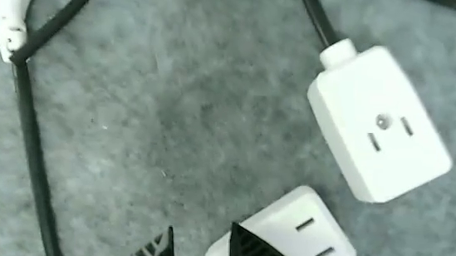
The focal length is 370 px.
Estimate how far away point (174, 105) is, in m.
0.145
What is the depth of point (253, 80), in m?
0.145
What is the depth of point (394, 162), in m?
0.127
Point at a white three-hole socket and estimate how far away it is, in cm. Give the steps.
Pixel: (380, 132)
Edges: (334, 44), (409, 189)
Apparent size = sqrt((409 - 334)^2 + (189 - 44)^2) = 163 px
True size: about 5.6 cm
Depth = focal length * true size / apparent size = 370 * 5.6 / 163 = 12.7 cm
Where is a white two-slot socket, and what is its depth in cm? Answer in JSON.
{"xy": [301, 239], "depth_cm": 12.9}
